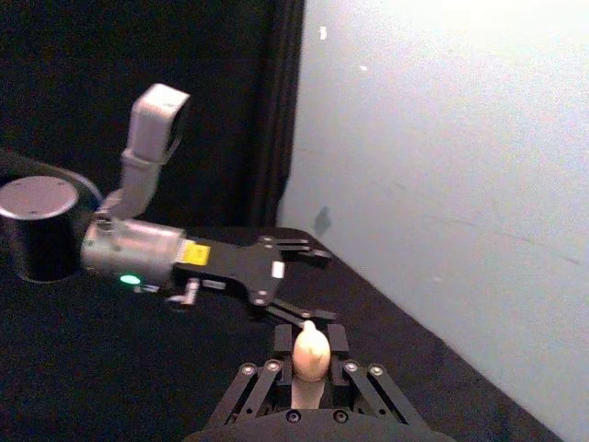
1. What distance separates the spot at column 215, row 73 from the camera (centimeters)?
roughly 87.6 cm
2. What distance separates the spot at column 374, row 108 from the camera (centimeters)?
roughly 65.5 cm
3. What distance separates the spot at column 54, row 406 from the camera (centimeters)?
roughly 31.7 cm
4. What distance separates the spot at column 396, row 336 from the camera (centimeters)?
roughly 50.4 cm
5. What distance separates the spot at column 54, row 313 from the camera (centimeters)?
roughly 43.6 cm
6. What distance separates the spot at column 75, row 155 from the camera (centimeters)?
roughly 81.7 cm
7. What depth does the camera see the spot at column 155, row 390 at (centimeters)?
roughly 35.0 cm
